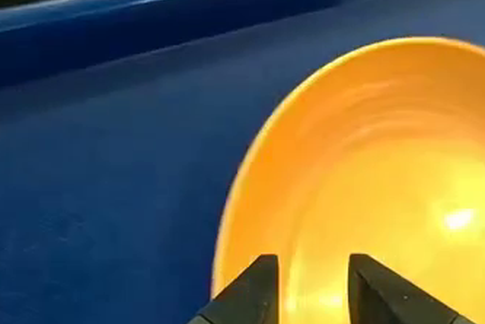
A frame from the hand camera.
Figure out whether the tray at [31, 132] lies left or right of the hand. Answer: left
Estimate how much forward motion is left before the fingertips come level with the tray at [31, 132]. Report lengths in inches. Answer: 3.7
